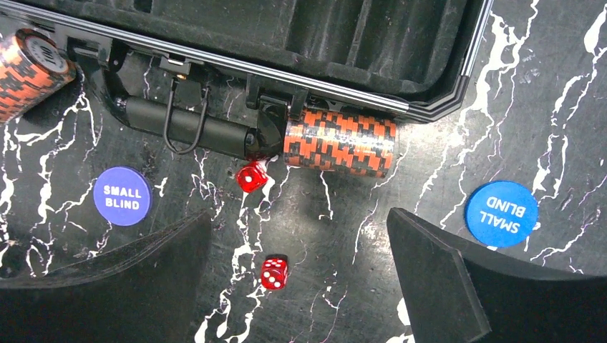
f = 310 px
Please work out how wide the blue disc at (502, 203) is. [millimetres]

Somewhere near 50 mm.

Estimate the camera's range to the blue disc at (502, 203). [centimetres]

Roughly 21.9 cm from the viewpoint.

